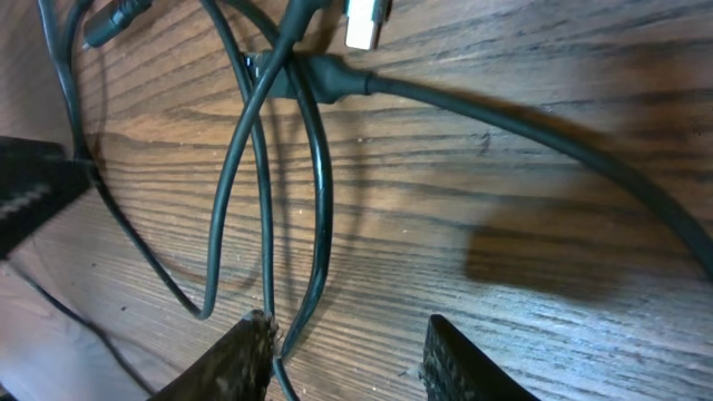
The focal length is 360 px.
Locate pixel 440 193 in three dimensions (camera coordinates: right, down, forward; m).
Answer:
(0.025, -0.002, 0.103)

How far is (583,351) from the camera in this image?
96mm

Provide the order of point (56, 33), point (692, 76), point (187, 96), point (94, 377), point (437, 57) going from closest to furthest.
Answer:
point (692, 76) < point (437, 57) < point (187, 96) < point (56, 33) < point (94, 377)

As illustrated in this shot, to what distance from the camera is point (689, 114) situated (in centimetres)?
7.1

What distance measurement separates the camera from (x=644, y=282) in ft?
0.28

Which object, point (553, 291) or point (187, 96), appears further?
point (187, 96)

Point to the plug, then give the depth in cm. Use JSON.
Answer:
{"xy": [365, 22], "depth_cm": 9.6}

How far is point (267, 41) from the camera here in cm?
11.8

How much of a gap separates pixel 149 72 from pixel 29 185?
0.271 feet

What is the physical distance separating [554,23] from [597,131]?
0.084ft

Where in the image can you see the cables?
(323, 191)

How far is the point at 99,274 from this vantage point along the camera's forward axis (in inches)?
10.05

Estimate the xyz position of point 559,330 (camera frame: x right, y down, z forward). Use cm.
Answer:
(5.6, 3.6, 9.8)

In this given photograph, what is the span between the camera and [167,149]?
16.6 centimetres

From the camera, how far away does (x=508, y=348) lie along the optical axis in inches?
4.23

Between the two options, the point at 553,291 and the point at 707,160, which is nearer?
the point at 707,160

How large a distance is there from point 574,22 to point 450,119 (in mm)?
33

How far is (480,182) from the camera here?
97 millimetres

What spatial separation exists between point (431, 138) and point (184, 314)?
18.0 cm
